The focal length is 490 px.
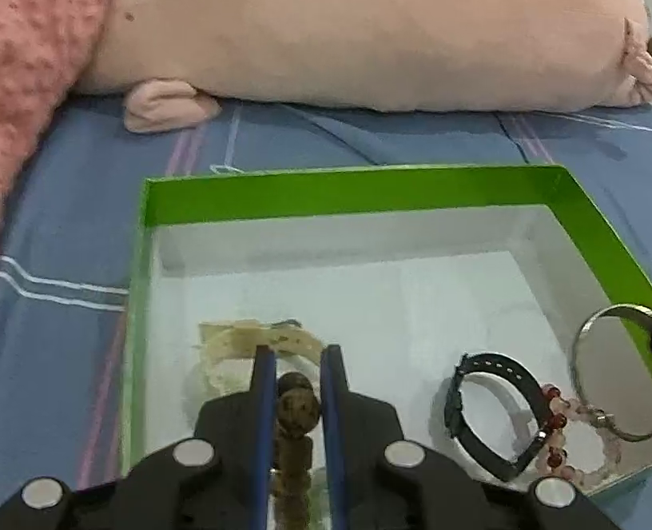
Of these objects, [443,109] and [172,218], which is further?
[443,109]

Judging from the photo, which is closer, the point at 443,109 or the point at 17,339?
the point at 17,339

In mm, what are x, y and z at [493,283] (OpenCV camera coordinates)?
(115, 13, 325)

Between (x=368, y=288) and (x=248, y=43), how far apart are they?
241mm

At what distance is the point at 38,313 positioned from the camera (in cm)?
26.8

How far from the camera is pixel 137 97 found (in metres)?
0.379

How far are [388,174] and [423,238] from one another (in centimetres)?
6.3

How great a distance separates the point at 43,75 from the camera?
33.0 centimetres

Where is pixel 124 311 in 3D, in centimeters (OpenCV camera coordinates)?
(-12.2, 2.9, 28.1)

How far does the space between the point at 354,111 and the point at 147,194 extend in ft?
0.864

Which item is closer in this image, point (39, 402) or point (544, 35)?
point (39, 402)

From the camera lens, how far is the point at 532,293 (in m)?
0.322

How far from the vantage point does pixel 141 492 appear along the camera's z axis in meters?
0.067

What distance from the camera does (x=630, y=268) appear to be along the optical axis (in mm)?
254

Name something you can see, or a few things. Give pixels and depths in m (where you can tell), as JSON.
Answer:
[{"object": "cream bracelet", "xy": [245, 345]}, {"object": "black band", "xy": [487, 413]}, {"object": "green box", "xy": [357, 183], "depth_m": 0.282}, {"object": "silver bangle", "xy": [614, 374]}, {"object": "brown bead bracelet", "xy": [296, 413]}]

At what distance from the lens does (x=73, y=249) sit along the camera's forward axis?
30.7cm

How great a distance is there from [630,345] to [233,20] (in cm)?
39.5

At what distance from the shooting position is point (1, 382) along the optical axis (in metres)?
0.232
